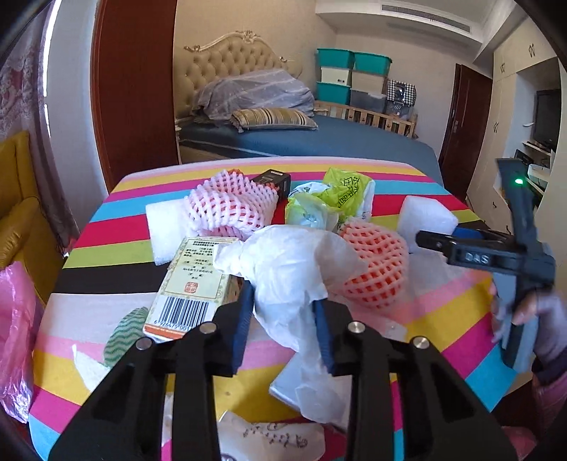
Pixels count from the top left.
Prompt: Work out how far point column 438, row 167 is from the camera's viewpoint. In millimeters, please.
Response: 1122

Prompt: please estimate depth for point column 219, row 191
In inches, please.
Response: 8.0

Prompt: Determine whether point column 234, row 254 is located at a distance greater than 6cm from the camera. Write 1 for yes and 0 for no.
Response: 1

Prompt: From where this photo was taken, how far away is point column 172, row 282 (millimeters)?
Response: 138

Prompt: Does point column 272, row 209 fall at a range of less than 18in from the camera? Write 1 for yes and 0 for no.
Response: 1

